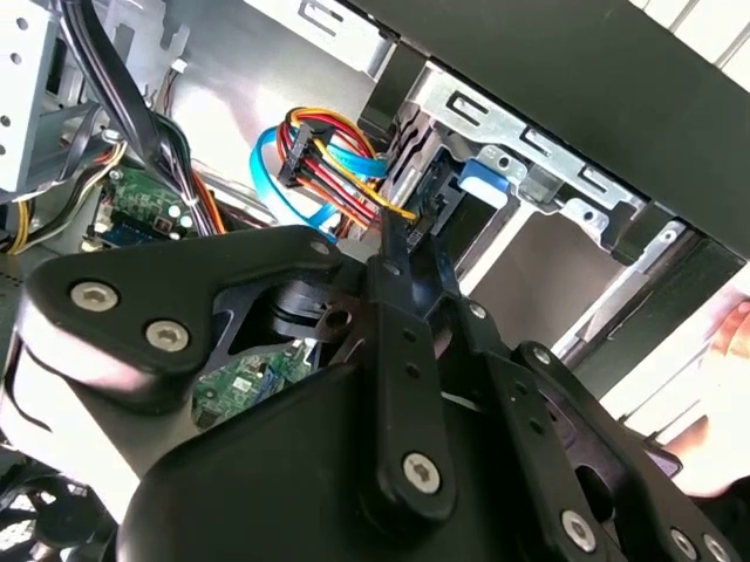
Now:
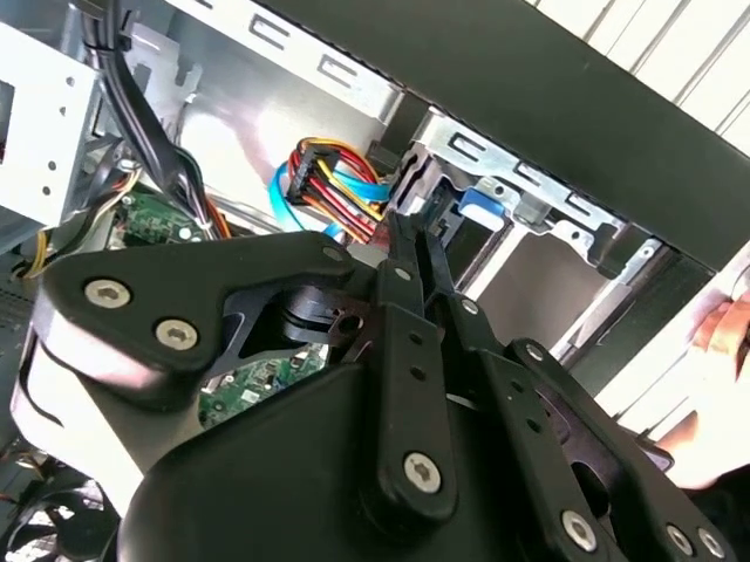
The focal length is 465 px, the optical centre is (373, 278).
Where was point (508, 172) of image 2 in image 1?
[513, 140]
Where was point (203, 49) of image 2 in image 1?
[192, 10]
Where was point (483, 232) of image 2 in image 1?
[485, 209]
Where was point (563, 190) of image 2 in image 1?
[576, 161]
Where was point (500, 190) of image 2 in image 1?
[505, 162]
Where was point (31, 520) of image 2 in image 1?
[12, 504]
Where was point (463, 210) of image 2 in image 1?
[463, 184]
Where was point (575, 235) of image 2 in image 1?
[588, 216]
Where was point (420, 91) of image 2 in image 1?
[416, 42]
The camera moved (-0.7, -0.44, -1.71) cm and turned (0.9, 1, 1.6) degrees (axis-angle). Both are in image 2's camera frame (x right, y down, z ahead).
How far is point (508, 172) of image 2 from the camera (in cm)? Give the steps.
Match in image 1: (513, 140)
Lens distortion: small
With the camera's turn undone = (513, 140) rotated by (-0.9, -1, -1.6) degrees = (500, 145)
Shift in y = 145 - 172 = -27 px
Pixels from centre = 145 - 278 = -133 px
Depth = (focal length · move down - pixels from centre · move ahead) / shift = (465 · (-0.44) - (-133) · (-1.71)) / (-27) = (-204.6 - 227.43) / (-27) = -432.03 / (-27) = 16.0 cm
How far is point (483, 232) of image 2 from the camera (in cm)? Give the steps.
Match in image 1: (485, 209)
Lens distortion: small
With the camera's turn undone = (485, 209) rotated by (-0.9, -1, -1.6) degrees = (474, 214)
Shift in y = 214 - 232 = -18 px
Pixels from centre = 214 - 278 = -64 px
Depth = (focal length · move down - pixels from centre · move ahead) / shift = (465 · (-0.44) - (-64) · (-1.71)) / (-18) = (-204.6 - 109.44) / (-18) = -314.04 / (-18) = 17.4 cm
